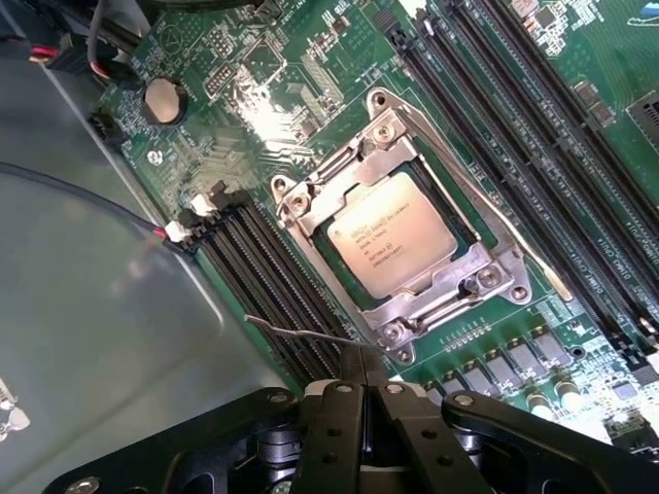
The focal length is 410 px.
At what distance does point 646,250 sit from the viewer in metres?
0.141

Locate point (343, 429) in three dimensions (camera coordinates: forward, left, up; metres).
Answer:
(0.089, -0.003, -0.039)

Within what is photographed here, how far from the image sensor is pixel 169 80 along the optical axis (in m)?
0.188

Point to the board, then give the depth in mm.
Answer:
[256, 77], 177 mm

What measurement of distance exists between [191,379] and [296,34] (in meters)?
0.151

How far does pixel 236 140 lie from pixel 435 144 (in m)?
0.093

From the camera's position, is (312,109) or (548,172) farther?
(312,109)

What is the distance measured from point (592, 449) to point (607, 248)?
90 mm

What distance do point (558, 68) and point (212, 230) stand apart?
0.510 feet

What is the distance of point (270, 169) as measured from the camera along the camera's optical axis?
0.606 ft

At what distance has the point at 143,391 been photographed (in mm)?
150

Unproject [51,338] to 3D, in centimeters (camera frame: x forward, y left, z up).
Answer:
(13.6, 9.4, -2.9)

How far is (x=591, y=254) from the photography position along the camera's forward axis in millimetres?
147

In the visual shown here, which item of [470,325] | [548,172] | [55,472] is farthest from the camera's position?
[470,325]

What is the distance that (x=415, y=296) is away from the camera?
0.168 metres

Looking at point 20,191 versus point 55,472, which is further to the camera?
point 20,191

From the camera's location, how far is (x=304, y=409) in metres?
0.109

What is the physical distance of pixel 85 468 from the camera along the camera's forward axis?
0.075 metres
